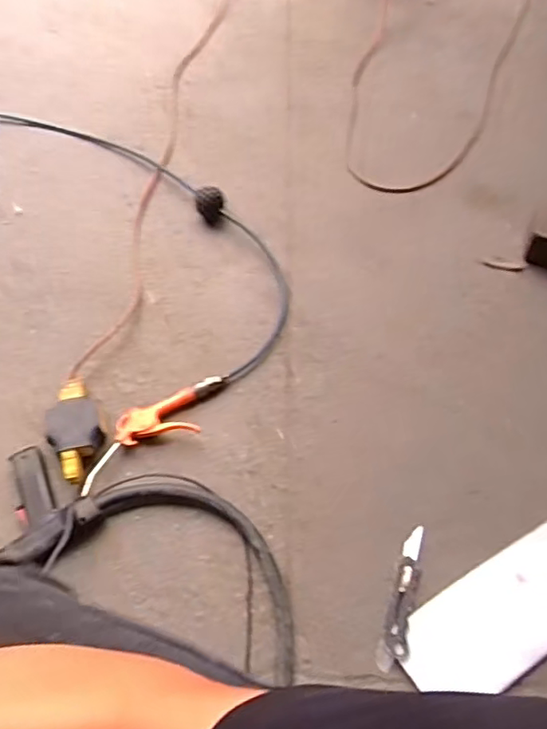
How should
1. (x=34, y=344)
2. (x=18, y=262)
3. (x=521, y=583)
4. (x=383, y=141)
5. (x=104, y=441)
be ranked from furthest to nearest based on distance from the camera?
1. (x=383, y=141)
2. (x=18, y=262)
3. (x=34, y=344)
4. (x=104, y=441)
5. (x=521, y=583)

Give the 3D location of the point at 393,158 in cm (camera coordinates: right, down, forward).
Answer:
(26.4, -45.3, 128.0)

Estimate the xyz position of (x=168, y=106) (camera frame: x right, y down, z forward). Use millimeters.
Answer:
(-231, -568, 1282)

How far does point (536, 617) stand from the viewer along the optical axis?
0.809m

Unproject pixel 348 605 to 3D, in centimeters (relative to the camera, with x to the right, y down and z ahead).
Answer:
(10.4, 33.7, 81.4)

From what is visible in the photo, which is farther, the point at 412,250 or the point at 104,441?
the point at 412,250

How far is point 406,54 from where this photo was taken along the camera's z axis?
51.91 inches

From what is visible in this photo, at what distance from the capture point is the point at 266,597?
81.1cm

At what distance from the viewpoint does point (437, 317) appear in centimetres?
101.5

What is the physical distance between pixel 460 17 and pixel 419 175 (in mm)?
557

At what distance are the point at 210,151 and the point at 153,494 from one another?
0.759 m

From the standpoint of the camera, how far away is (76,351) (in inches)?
39.33

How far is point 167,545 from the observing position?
2.810ft

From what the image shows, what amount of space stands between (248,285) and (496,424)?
0.483m

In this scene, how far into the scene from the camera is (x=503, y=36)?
1.407m

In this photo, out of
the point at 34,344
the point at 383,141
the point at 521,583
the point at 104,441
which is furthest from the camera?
the point at 383,141

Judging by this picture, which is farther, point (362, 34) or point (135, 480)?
point (362, 34)

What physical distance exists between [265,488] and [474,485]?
33.2cm

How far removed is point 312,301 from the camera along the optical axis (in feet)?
3.407

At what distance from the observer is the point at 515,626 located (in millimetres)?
802

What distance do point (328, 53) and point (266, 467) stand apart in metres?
1.027

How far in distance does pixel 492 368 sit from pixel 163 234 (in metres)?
0.650

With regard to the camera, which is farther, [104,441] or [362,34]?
[362,34]
